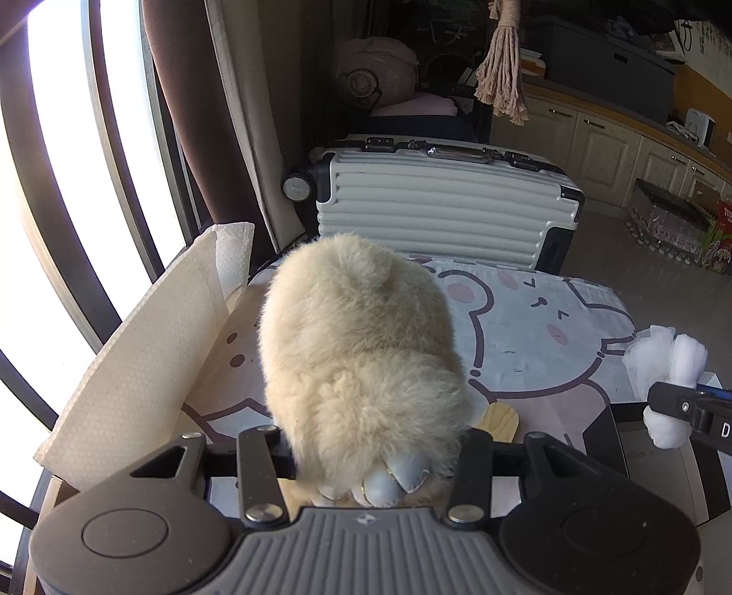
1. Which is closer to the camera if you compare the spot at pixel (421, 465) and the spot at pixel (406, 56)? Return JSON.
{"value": "spot at pixel (421, 465)"}
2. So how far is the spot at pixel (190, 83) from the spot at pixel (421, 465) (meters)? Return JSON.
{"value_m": 0.524}
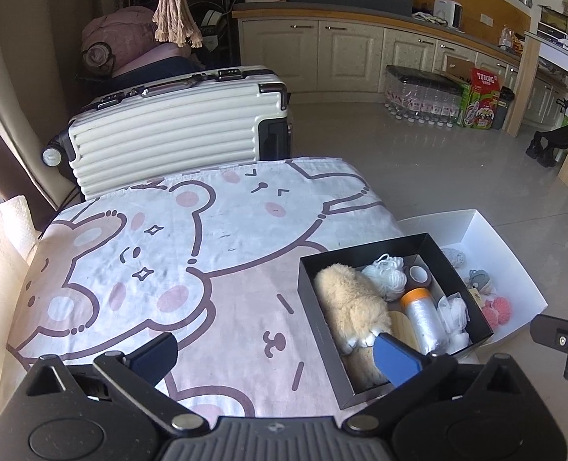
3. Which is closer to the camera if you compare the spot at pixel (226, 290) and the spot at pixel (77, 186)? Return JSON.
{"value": "spot at pixel (226, 290)"}
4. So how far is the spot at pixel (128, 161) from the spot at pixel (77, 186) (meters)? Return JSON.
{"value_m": 0.169}
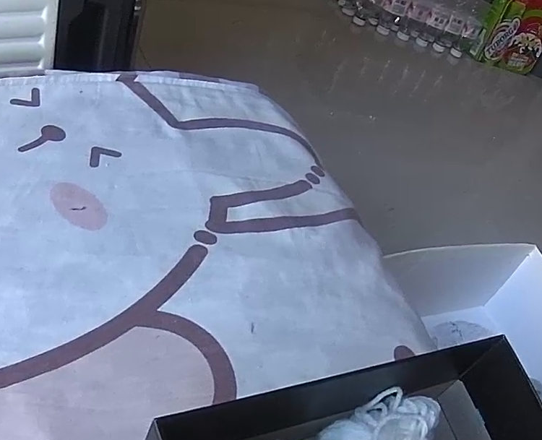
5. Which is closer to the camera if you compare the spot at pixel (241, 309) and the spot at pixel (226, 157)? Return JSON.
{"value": "spot at pixel (241, 309)"}
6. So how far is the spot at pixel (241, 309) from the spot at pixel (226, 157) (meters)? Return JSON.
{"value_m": 0.146}
